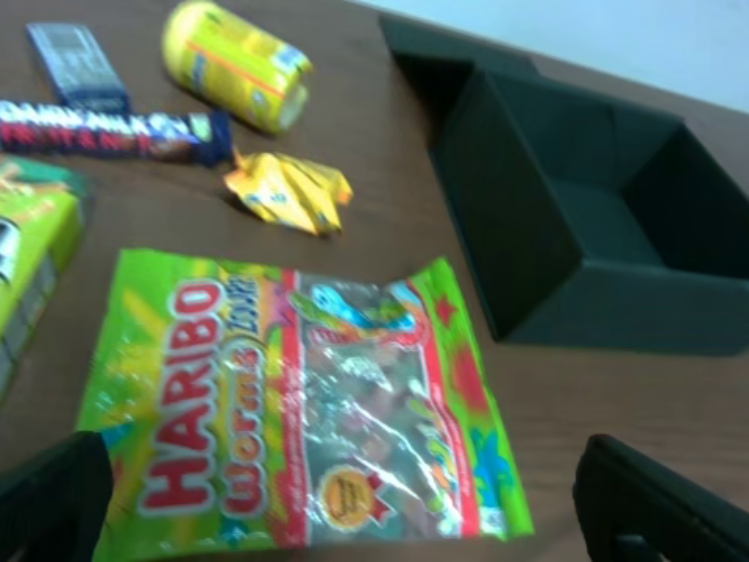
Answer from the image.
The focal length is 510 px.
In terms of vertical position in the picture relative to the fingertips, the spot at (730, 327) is further up.
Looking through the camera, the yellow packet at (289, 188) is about 293 millimetres away.
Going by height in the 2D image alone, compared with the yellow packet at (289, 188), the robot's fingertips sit lower.
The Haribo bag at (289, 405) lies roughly 123 millimetres from the fingertips.
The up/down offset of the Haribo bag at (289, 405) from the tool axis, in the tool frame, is 70 millimetres down.
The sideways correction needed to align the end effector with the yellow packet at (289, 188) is 28 millimetres to the left.
